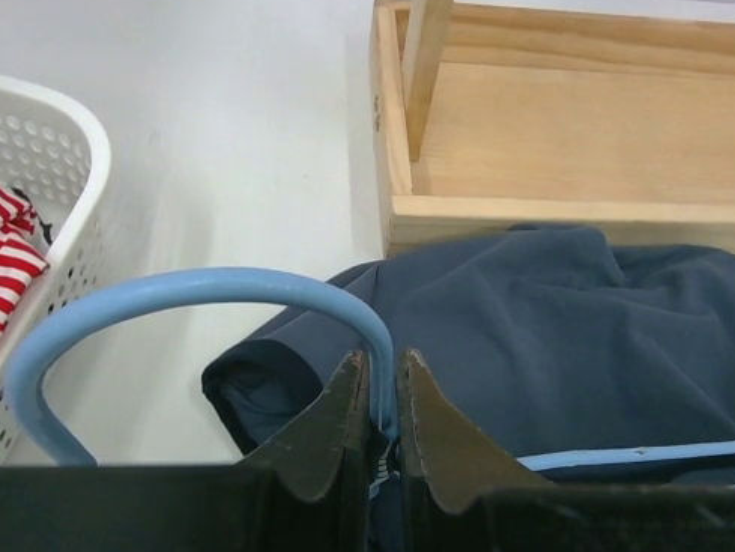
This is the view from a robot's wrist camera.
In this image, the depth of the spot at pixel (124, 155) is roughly 43 cm.
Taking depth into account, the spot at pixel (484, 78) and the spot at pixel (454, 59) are 3 cm apart.
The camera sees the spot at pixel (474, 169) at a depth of 44 cm.
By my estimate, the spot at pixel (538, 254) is 34 cm from the camera.
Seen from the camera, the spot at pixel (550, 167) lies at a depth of 45 cm.
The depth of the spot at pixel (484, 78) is 51 cm.
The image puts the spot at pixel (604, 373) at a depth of 30 cm.
